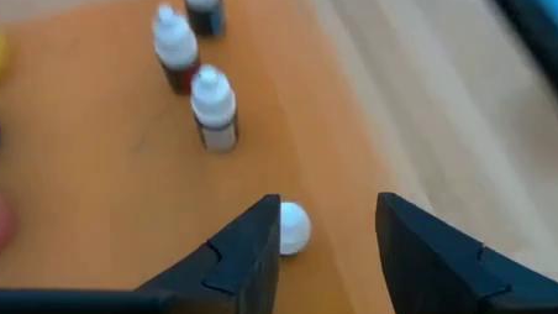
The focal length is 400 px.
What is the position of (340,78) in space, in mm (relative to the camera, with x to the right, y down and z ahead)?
(32, -41, 208)

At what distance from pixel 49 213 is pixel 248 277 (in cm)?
13.8

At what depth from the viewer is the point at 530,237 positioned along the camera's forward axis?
18.1cm

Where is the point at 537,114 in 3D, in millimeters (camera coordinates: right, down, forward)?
(136, -22, 208)

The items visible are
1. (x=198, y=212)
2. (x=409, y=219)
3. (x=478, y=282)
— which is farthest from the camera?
(x=198, y=212)

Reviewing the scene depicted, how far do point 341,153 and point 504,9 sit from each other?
0.142 meters

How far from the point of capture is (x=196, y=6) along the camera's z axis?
0.189 meters

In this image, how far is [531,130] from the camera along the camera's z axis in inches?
8.02

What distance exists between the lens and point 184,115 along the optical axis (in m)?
0.194

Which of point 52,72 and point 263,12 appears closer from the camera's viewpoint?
point 52,72

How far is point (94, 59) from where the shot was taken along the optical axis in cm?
20.3

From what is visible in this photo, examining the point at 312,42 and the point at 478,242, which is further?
the point at 312,42

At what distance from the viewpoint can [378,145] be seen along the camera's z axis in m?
0.195

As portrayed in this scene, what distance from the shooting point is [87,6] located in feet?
0.707

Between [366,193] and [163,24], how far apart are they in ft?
0.376

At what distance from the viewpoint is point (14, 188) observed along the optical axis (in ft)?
0.574

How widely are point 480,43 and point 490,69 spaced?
1.8 cm

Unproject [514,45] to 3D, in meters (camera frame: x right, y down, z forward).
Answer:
(0.135, -0.064, 0.225)

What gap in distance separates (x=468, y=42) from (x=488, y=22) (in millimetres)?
22

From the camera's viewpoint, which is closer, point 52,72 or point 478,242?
point 478,242

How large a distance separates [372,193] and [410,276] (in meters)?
0.106

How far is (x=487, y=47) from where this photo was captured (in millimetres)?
223

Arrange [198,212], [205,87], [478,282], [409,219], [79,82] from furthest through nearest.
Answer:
[79,82] > [198,212] > [205,87] > [409,219] > [478,282]
